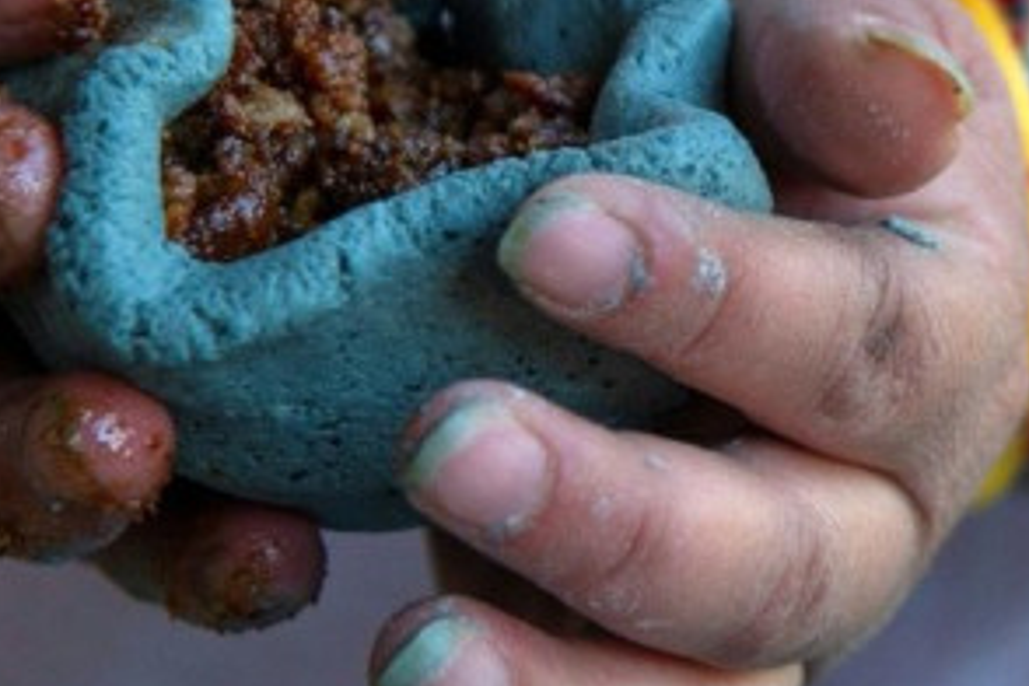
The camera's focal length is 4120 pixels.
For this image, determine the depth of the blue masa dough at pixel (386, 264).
Depth: 0.375 metres.
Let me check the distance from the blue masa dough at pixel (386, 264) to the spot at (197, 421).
About 0.024 metres apart.
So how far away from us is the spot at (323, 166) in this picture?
That's 0.396 metres.
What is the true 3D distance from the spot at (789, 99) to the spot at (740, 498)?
Roughly 0.040 metres in a straight line.
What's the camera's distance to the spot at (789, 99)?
Estimated at 0.393 metres.
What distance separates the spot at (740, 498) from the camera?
It's roughly 0.380 metres from the lens.
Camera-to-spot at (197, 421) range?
Roughly 0.384 metres.
